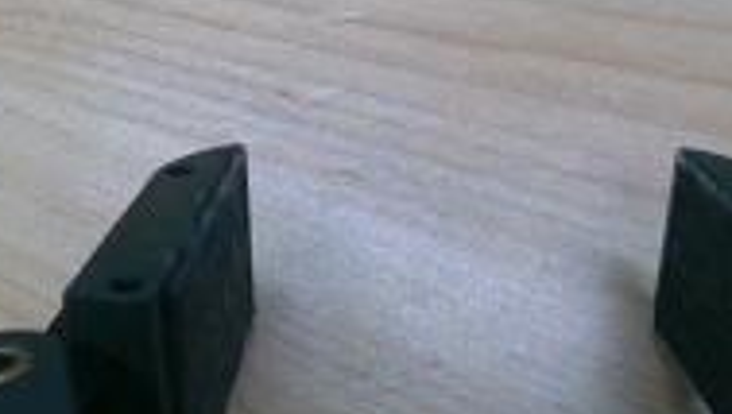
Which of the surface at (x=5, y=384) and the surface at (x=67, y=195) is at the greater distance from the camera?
the surface at (x=67, y=195)
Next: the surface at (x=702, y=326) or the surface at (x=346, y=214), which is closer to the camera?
the surface at (x=702, y=326)
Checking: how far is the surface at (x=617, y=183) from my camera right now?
11.6 centimeters
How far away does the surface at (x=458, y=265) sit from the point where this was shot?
11.1 centimeters
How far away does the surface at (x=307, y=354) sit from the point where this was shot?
10.6 centimeters
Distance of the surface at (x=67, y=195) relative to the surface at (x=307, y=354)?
4.1 centimeters
